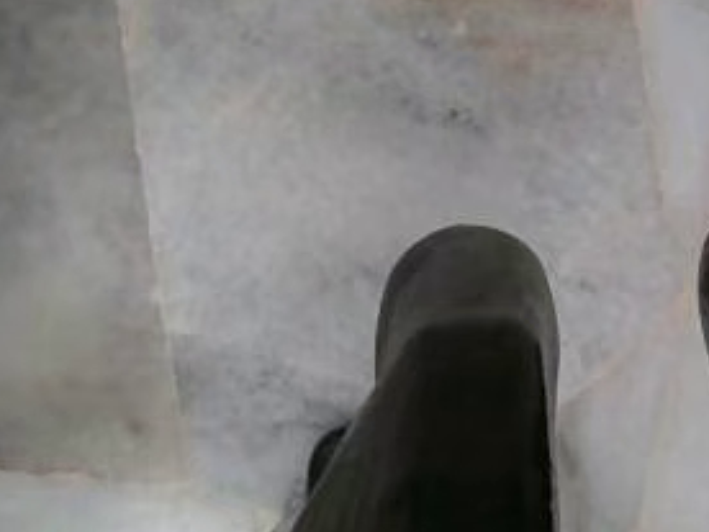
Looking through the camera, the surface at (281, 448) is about 0.662 meters away.
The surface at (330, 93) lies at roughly 0.657 meters from the camera.
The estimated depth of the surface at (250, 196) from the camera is 0.662 meters.
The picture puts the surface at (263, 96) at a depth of 0.661 meters.
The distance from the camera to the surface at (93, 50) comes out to 0.673 meters.
